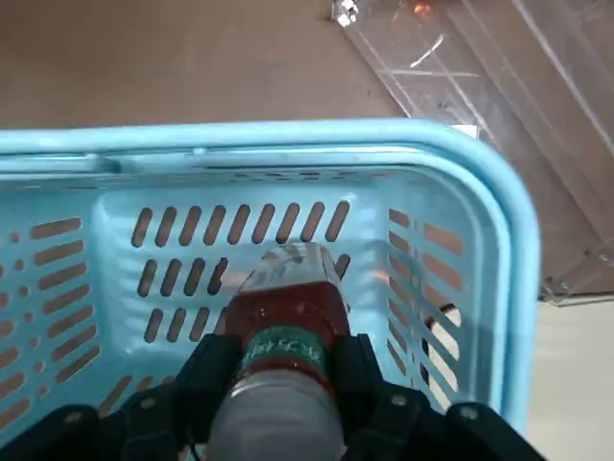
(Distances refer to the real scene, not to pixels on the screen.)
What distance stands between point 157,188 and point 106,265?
8.6cm

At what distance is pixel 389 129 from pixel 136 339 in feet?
1.044

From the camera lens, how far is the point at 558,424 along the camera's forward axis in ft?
1.192

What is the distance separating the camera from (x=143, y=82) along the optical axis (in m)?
0.311

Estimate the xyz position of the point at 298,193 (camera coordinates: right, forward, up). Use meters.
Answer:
(-0.010, 0.324, 0.036)

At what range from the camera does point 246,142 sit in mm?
145

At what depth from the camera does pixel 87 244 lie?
0.317 m

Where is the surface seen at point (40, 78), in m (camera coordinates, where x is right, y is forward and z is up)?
(-0.227, 0.311, 0.132)

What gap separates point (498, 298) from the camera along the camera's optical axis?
16.0 centimetres

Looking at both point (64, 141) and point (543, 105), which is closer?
point (64, 141)

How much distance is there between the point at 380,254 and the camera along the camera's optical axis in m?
0.328

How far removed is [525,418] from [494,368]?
0.028 metres

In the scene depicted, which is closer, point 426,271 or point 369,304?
point 426,271

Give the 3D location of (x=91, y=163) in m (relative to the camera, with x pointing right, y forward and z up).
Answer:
(-0.089, 0.151, 0.029)

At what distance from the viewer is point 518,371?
16.4 cm

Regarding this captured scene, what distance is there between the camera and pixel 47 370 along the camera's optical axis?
0.274 m

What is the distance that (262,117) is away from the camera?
31.5 cm

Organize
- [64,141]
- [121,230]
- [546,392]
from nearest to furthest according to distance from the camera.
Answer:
[64,141]
[121,230]
[546,392]

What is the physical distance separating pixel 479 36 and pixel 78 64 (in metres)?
0.333

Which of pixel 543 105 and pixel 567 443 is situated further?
pixel 567 443

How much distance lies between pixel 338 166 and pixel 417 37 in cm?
20.8

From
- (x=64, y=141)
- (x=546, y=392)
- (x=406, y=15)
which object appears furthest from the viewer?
(x=546, y=392)

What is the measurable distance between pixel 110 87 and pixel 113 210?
104mm
